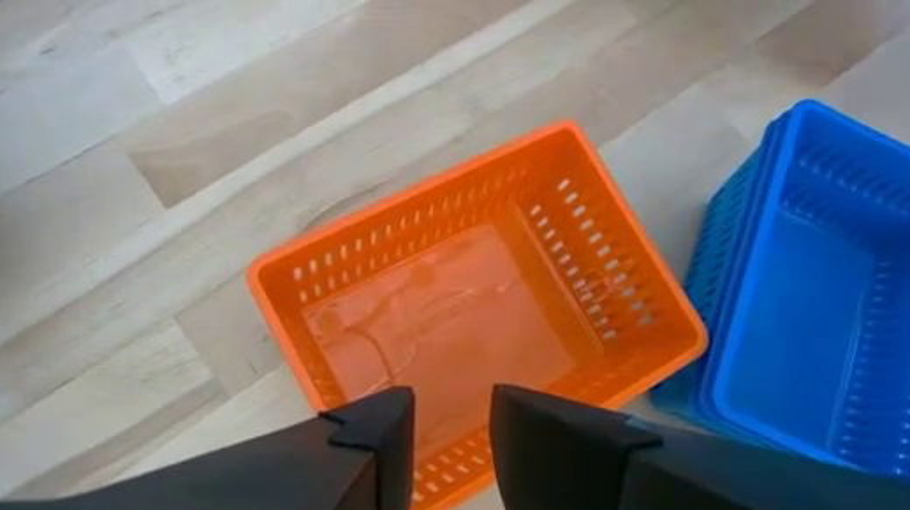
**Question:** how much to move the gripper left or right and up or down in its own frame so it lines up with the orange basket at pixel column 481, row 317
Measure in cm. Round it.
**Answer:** right: 3 cm; down: 4 cm

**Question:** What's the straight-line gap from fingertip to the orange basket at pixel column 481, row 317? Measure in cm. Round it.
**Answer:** 18 cm

